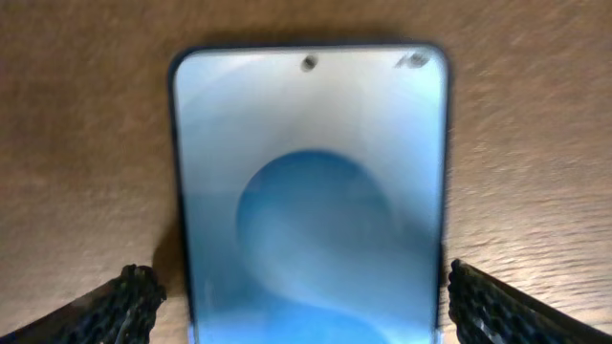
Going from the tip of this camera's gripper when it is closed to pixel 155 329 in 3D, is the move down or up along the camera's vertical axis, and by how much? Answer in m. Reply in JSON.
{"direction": "down", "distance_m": 0.019}

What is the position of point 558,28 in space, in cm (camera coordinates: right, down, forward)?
(7.3, -4.2, 9.0)

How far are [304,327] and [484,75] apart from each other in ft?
0.305

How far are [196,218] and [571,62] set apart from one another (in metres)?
0.119

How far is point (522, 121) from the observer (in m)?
0.094

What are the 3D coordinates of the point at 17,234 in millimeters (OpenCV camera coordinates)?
(-93, 20, 99)

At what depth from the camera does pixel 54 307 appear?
0.103 m

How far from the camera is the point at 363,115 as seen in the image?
0.083m

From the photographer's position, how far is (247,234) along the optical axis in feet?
0.291

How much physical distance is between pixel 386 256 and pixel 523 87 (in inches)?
2.56

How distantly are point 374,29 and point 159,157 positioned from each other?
7.4 cm

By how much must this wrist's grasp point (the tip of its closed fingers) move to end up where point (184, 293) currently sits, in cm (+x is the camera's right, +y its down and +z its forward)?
(-3.9, 0.6, 0.6)

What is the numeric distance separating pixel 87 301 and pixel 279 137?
0.059m

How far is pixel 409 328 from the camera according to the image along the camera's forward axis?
0.095 m

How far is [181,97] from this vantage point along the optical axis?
0.082 m

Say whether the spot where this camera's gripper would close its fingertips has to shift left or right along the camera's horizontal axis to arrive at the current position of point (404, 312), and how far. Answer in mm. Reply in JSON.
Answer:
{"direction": "right", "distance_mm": 31}

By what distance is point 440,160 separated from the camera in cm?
8.8

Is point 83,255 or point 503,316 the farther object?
point 83,255

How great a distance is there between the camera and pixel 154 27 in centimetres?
8.9

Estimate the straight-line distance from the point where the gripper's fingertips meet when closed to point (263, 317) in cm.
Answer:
1.6

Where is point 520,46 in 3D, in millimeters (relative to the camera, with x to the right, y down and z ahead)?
(63, -37, 90)

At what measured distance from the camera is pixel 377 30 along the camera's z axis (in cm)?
8.9

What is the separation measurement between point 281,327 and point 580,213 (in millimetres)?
101

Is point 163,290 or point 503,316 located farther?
point 163,290
